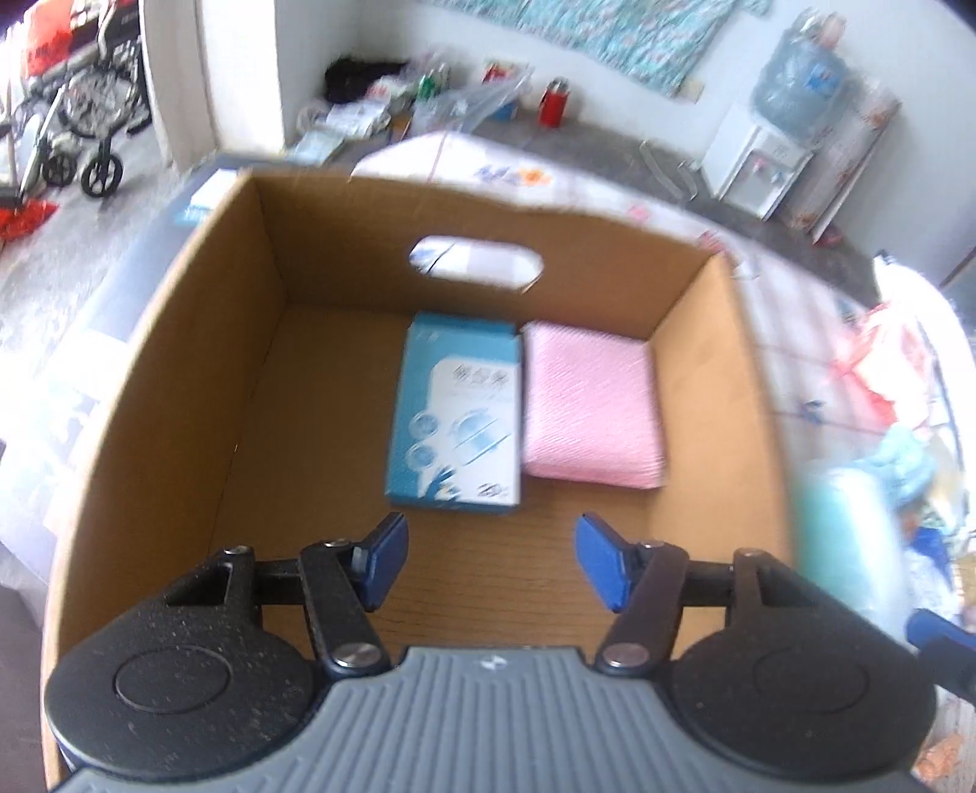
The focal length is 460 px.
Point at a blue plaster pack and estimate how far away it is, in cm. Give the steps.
Position in the image: (459, 392)
Endpoints: (395, 406), (520, 419)
Apparent size = sqrt((520 - 395)^2 + (419 - 406)^2) = 126 px
Actual size ≈ 7.3 cm
Depth = focal length * actual size / apparent size = 460 * 7.3 / 126 = 26.7 cm
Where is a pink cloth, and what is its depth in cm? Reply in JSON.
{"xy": [591, 398], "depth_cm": 27.6}
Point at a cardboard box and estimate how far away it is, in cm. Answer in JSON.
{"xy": [249, 425], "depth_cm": 26.2}
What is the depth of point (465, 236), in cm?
24.8
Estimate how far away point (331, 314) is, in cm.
30.6
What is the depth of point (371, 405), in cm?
28.6
